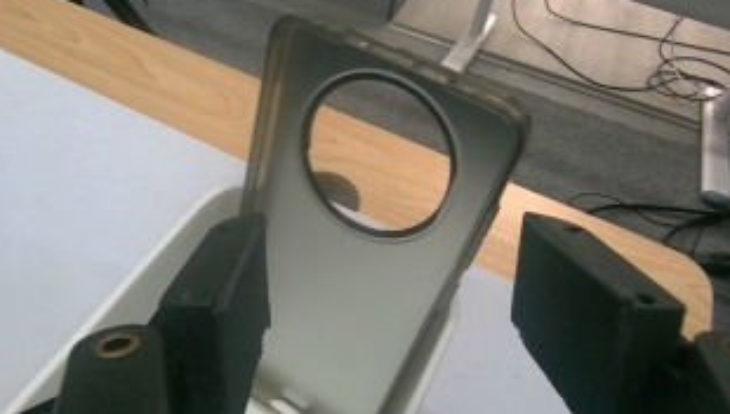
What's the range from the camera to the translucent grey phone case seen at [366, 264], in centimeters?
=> about 17.5 cm
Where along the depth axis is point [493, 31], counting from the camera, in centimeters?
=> about 175.6 cm
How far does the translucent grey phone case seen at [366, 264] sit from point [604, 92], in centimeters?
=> about 167.0 cm
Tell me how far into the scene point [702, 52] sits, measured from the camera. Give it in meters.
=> about 1.850 m
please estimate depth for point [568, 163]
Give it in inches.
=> about 54.8 in
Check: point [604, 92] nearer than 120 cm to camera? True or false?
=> false
